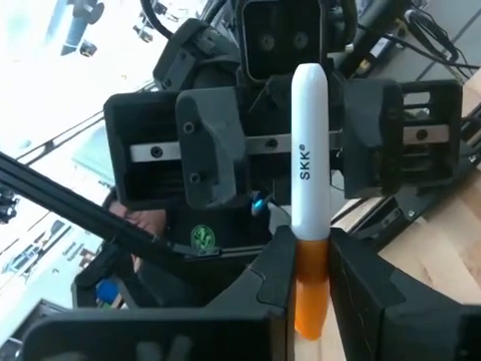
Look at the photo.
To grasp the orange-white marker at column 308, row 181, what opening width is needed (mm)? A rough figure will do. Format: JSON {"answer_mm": 12}
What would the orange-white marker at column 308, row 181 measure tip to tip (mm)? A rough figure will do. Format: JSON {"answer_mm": 83}
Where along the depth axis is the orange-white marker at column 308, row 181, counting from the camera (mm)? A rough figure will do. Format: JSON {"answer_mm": 98}
